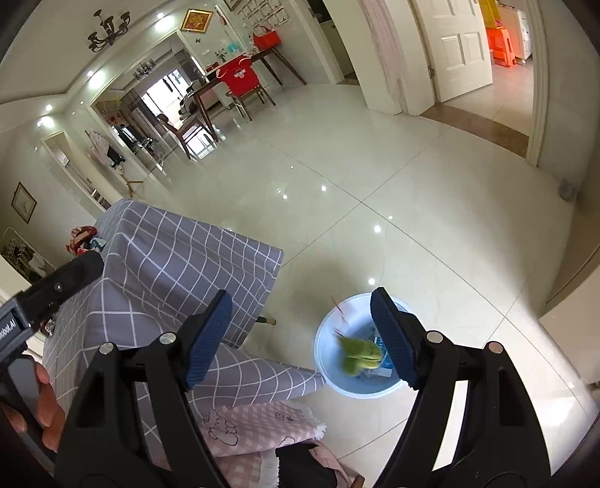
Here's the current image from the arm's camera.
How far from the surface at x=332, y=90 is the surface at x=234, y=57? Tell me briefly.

About 2.62 meters apart.

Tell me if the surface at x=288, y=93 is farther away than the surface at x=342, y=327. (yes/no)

Yes

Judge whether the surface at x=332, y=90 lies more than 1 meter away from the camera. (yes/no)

Yes

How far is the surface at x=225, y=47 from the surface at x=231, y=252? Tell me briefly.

Straight line: 4.60 meters.

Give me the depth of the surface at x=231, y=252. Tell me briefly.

That's 0.48 meters.

